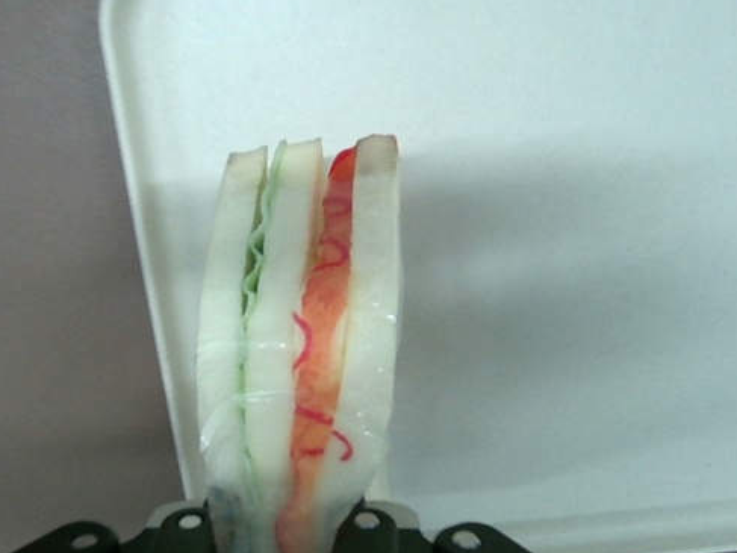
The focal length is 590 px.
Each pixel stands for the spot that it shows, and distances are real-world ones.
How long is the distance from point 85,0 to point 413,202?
0.450 ft

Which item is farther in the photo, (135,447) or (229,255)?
(135,447)

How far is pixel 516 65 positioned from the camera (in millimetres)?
218

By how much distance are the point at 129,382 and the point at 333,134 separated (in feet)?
0.43

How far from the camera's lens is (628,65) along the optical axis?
22.2 cm

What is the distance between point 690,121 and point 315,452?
0.648 feet

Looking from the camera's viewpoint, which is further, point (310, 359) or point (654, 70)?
point (654, 70)

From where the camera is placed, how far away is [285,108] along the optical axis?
213 mm

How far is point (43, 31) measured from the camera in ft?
0.66

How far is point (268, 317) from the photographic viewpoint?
0.427 ft

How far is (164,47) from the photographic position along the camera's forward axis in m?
0.20

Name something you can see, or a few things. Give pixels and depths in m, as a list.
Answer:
- sandwich [298,400]: 0.122 m

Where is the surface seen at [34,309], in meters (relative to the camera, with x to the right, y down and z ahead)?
(-0.134, 0.013, 0.228)

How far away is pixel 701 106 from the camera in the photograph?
22.8 cm

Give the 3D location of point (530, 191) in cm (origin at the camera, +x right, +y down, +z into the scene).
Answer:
(6.2, -3.3, 23.0)

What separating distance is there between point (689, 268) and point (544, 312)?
6.2 cm

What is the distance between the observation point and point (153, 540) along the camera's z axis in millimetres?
109

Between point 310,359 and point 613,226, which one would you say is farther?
point 613,226
